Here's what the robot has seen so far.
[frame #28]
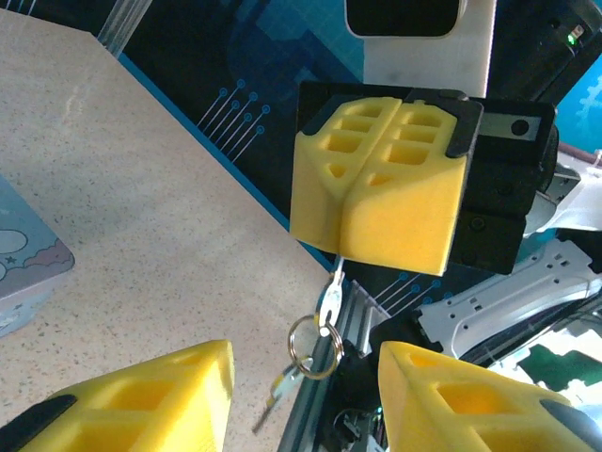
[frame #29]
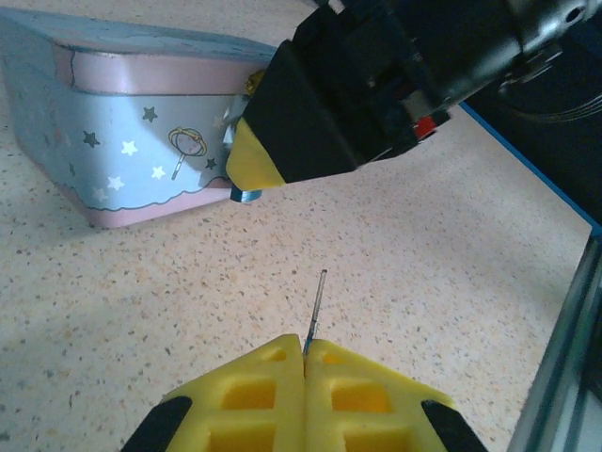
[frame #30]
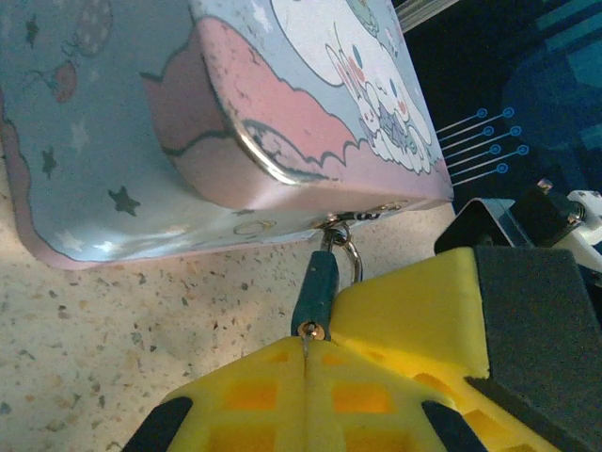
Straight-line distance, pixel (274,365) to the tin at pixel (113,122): 5.8 cm.
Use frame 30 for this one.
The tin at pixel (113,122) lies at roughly 7.0 cm from the camera.
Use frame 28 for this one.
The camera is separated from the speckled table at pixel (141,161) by 54.4 cm.
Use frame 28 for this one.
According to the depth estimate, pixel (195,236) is 51.2 cm from the camera.
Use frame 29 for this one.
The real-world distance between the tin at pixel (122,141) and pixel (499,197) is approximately 49.2 cm.
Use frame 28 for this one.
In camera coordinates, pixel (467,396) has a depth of 7.1 cm.
